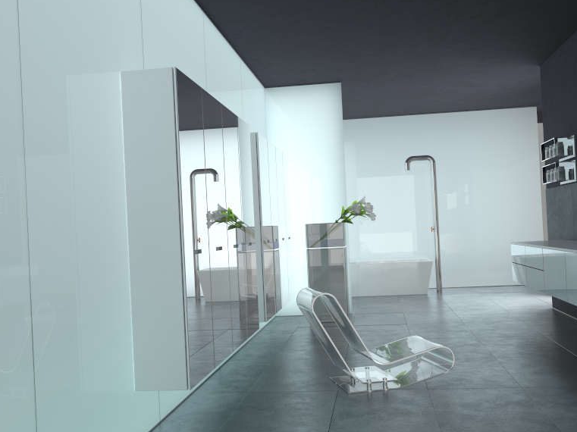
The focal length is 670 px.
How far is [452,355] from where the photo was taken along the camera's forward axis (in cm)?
588

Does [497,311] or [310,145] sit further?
[310,145]

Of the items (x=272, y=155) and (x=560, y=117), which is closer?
(x=272, y=155)

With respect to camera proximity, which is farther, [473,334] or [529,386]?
[473,334]

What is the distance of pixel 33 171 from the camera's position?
3.40 m

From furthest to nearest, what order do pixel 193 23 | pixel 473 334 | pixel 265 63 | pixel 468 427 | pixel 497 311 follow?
pixel 497 311, pixel 265 63, pixel 473 334, pixel 193 23, pixel 468 427

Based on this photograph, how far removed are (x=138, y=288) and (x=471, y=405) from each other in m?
2.68

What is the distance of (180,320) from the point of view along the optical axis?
15.1ft

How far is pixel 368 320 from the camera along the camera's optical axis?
32.9 ft

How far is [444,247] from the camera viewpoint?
14.5 meters

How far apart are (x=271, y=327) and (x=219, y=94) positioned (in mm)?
3744

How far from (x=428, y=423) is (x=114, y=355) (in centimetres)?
223

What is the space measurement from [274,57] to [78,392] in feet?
21.1

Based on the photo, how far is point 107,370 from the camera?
4.18m

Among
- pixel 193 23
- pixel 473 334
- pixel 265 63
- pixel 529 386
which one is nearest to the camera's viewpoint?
pixel 529 386

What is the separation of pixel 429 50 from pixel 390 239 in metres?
6.05

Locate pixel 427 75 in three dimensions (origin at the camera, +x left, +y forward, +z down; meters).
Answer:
(-2.23, 10.82, -2.26)

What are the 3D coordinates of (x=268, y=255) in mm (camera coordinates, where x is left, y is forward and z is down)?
(247, 8123, 482)

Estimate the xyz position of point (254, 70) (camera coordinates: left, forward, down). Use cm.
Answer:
(50, 995, -214)

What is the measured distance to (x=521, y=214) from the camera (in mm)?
14271

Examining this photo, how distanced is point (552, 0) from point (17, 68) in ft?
20.0

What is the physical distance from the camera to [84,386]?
12.6 ft

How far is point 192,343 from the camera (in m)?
4.68
